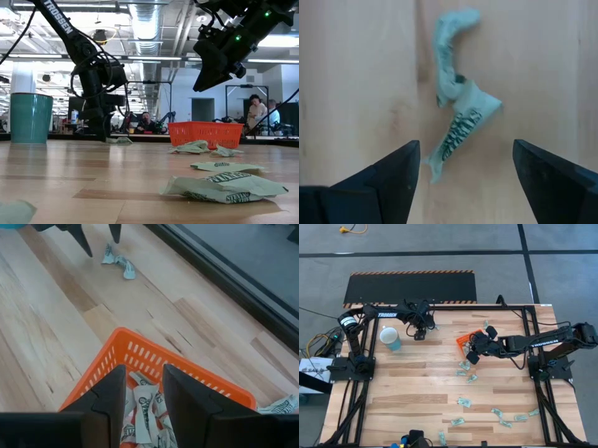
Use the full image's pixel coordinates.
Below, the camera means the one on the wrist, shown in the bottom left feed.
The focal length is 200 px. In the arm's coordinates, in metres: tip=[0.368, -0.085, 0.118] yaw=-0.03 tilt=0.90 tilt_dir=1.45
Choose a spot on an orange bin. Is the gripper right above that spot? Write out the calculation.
Orange bin: at (111, 354)
Going straight down, the gripper lands at: (120, 415)
Gap right in the image ≈ -0.015 m
Gap up in the image ≈ 0.056 m
Image right, in the arm's axes = (cos(yaw), sin(yaw)) = (cos(-0.03), sin(-0.03)) = (1.000, -0.030)
Image up, in the arm's axes = (-sin(yaw), cos(yaw)) = (0.030, 1.000)
Move = gap right · image right + gap up · image up = -0.015 · (1.000, -0.030) + 0.056 · (0.030, 1.000) = (-0.013, 0.056) m
Target = tip + move = (0.368, -0.085) + (-0.013, 0.056) = (0.355, -0.029) m
Length of the move = √((-0.013)² + 0.056²) = 0.057 m
Lined up (within 0.02 m)? 0.057 ≥ 0.02, so no
